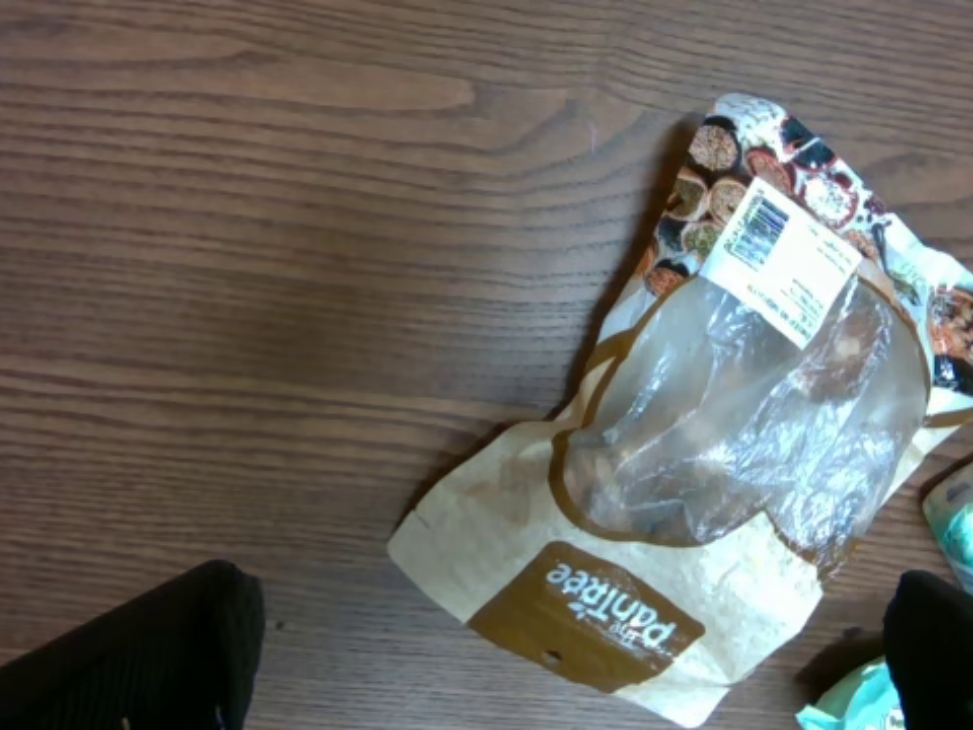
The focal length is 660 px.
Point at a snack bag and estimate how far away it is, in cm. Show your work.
Pixel: (631, 540)
Edges: (508, 648), (894, 217)
Span in pixels = sqrt((894 - 508)**2 + (648 - 217)**2) = 579 px
True span ~ 21.4 cm
Distance = focal length * true span / span in pixels = 660 * 21.4 / 579 = 24.4 cm
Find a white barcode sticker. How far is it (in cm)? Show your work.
Pixel: (779, 262)
Edges: (728, 224), (832, 301)
Span in pixels = sqrt((832 - 728)**2 + (301 - 224)**2) = 129 px
True span ~ 4.5 cm
Distance = focal length * true span / span in pixels = 660 * 4.5 / 129 = 23.0 cm
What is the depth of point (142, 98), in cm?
24.0
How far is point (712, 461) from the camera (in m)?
0.221
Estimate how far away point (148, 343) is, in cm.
24.7
